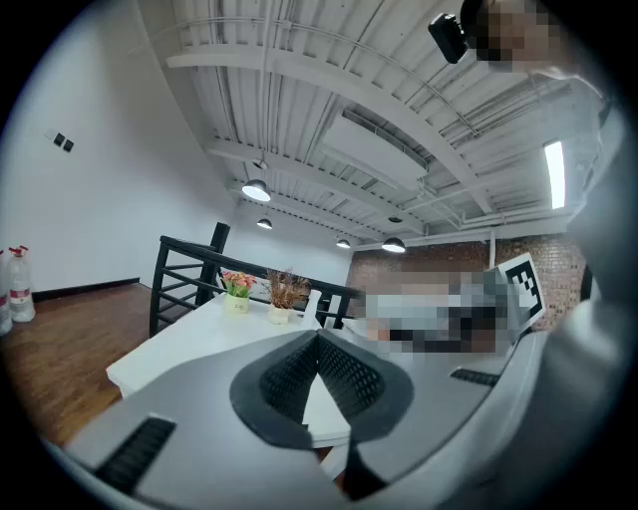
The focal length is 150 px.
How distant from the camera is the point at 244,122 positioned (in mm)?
2377

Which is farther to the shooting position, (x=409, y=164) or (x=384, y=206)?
(x=384, y=206)

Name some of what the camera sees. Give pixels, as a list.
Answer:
- small white bottle (311, 300)

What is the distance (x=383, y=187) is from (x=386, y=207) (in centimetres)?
74.5

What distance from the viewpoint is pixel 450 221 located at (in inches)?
132.29

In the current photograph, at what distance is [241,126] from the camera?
98.07 inches

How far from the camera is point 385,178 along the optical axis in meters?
2.873

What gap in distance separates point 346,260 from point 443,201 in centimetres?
603.3

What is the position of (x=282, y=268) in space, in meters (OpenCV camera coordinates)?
(-1.930, 0.744, 7.677)

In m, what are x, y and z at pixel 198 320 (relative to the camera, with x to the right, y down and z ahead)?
(-0.561, 0.308, 0.557)

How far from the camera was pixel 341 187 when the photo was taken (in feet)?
12.622

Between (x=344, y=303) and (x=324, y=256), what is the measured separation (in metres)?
6.813

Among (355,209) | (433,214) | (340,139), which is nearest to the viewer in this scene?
(340,139)

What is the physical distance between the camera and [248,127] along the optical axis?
2.527 meters

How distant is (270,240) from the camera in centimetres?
752.2

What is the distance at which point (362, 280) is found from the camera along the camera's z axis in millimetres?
7630

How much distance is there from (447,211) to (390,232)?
353.2cm

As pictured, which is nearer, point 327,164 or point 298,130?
point 298,130
